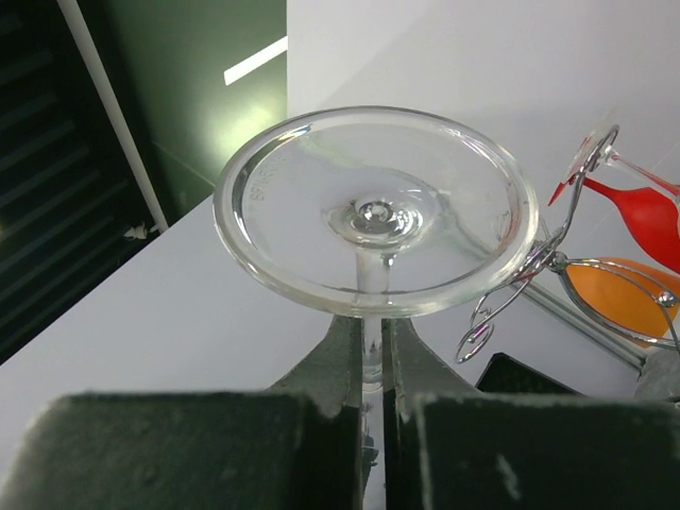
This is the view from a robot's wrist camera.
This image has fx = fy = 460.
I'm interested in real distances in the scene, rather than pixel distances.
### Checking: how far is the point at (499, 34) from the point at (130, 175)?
210.2 centimeters.

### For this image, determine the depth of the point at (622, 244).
74.1 centimeters.

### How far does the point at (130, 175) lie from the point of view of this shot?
233.6 centimeters.

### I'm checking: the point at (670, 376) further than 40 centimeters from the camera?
Yep.

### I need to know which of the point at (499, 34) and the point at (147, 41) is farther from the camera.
The point at (147, 41).

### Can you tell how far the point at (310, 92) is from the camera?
100.1 centimeters.

